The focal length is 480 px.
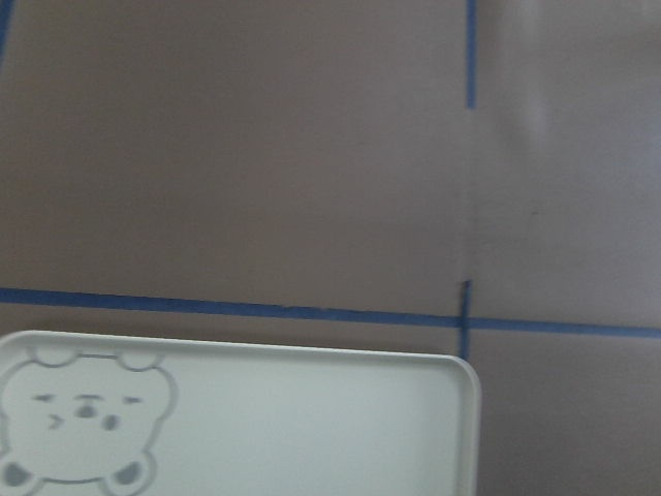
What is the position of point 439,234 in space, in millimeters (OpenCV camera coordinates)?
(105, -16, 464)

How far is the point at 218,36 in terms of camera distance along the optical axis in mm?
411

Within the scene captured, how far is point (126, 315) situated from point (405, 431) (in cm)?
24.3

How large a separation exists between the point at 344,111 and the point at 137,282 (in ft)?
0.768

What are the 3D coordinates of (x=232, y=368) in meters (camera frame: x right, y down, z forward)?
(-0.077, 0.092, 0.375)

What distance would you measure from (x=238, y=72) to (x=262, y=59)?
0.028 m

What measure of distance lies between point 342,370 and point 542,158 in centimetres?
31.9

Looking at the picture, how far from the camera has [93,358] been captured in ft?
1.119

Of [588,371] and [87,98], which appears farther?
[588,371]

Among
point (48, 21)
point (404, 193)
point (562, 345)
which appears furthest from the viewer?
point (562, 345)

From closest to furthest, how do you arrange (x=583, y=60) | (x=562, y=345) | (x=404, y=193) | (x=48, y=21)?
1. (x=48, y=21)
2. (x=404, y=193)
3. (x=562, y=345)
4. (x=583, y=60)

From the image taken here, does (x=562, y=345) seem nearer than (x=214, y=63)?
No

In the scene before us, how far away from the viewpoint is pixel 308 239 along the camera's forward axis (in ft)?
1.347

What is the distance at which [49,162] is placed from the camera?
347 mm

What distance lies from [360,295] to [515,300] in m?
0.171

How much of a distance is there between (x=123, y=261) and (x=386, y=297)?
0.710 ft

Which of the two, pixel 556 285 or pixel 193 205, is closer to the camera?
pixel 193 205

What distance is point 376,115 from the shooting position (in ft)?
1.495

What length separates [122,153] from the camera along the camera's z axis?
0.368 meters

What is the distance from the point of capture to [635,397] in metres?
0.505

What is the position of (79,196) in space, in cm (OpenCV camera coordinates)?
(-18.5, -4.0, 35.2)

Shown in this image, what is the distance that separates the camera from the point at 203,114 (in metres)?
0.398

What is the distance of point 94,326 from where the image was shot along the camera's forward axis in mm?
347
